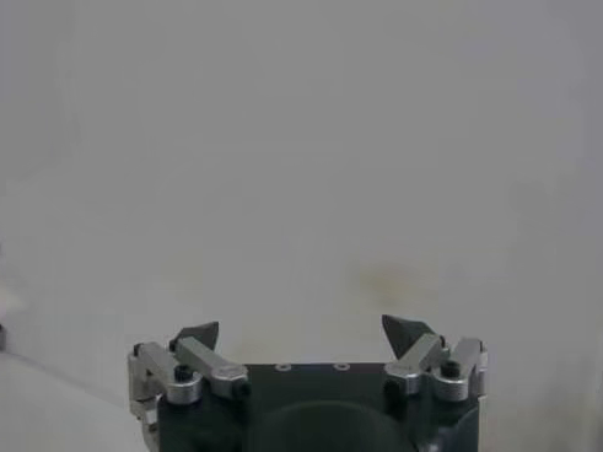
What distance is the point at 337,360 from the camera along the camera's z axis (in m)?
0.607

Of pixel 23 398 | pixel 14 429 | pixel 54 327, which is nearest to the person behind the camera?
pixel 14 429

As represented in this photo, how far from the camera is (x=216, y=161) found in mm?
620

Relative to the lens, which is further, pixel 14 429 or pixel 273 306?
pixel 273 306

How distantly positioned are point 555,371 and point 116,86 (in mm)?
799

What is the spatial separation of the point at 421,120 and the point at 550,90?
19.1 cm

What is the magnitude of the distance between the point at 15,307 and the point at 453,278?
54.6 centimetres

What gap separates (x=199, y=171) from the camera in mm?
625

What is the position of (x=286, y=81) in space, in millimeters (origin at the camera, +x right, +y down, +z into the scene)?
(-23, -218, 615)

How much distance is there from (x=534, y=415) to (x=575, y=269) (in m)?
0.226

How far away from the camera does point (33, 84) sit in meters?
0.632

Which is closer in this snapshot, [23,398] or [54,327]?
[23,398]

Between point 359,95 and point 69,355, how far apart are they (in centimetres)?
59.0

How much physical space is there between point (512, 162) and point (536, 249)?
0.436 ft

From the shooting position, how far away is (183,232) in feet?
2.020

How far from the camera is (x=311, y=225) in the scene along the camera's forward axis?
1.991 feet

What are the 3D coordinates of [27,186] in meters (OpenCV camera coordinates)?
(-0.438, -0.064, 0.624)

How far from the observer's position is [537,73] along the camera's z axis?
60.1 centimetres

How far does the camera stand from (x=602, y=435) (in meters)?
0.541

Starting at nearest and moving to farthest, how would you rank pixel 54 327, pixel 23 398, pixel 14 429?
pixel 14 429, pixel 23 398, pixel 54 327

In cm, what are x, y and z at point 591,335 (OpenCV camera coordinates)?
(42.8, 16.2, 60.8)

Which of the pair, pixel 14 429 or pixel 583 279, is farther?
pixel 583 279

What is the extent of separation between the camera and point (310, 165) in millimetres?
607
